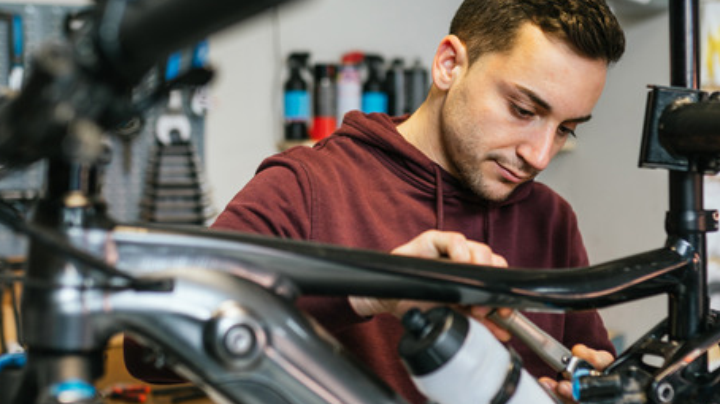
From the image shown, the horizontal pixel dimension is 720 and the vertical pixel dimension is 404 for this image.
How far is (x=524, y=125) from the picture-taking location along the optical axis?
126cm

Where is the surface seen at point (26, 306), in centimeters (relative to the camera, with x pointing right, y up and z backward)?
(-21, -7, -64)

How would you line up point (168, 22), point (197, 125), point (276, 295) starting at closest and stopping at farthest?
point (168, 22), point (276, 295), point (197, 125)

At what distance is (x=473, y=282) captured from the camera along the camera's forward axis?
771 millimetres

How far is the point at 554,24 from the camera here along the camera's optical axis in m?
1.23

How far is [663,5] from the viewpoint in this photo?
2.91m

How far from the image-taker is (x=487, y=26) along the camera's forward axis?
1.31m

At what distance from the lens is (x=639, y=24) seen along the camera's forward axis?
3.00 m

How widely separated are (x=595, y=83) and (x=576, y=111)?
0.04 meters

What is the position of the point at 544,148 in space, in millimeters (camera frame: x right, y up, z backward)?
(229, 67, -1249)

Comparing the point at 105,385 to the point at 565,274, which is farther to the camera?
the point at 105,385

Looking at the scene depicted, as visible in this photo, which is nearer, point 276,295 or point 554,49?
point 276,295

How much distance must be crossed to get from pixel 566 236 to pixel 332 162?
371 mm

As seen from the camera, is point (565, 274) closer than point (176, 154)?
Yes

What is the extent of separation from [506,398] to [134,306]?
0.28m

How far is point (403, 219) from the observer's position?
137 centimetres

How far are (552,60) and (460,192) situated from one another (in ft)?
0.82

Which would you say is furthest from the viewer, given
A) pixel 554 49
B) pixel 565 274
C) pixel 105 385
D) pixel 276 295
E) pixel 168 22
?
pixel 105 385

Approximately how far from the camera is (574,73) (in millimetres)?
1231

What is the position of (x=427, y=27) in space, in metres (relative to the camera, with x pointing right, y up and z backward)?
(0.22, 0.58, -3.35)

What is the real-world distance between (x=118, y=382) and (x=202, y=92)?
90 centimetres

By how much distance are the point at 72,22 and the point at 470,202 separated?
866 mm

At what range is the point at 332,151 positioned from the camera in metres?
1.41
